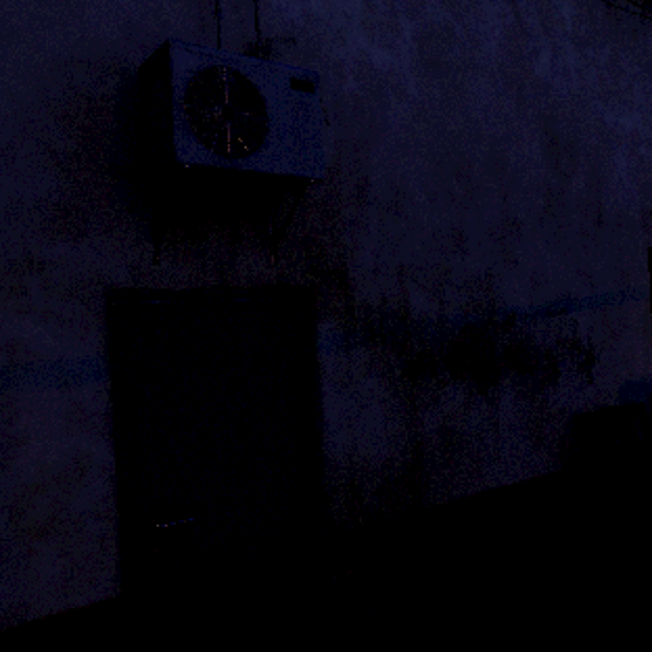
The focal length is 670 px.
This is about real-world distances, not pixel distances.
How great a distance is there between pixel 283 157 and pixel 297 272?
0.73m

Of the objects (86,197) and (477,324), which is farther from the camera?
(477,324)

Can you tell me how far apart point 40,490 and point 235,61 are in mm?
2083

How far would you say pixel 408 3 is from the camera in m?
4.28

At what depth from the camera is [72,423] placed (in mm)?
3037

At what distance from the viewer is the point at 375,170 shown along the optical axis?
407cm

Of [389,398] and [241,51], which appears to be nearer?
[241,51]

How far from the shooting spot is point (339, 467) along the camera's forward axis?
3.85m

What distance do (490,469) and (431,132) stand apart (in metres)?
2.31

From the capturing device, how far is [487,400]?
4581mm

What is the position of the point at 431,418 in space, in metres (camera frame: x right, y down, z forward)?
(0.69, 0.60, 4.27)

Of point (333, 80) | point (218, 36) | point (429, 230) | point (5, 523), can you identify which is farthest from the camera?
point (429, 230)

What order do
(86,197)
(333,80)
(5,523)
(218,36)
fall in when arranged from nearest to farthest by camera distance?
(5,523) < (86,197) < (218,36) < (333,80)

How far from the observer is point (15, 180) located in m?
2.94

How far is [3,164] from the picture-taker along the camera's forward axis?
2917 millimetres

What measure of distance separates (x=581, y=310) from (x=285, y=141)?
123 inches

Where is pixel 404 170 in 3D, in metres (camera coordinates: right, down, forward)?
(0.51, -0.98, 4.21)

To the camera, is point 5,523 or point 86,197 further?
point 86,197

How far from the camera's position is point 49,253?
3.01 metres

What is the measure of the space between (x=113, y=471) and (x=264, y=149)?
164 centimetres

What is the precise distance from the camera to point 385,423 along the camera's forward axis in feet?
13.3

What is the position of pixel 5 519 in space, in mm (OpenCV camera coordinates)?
(-1333, 811, 2875)

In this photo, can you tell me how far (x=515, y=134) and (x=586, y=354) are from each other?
182 cm
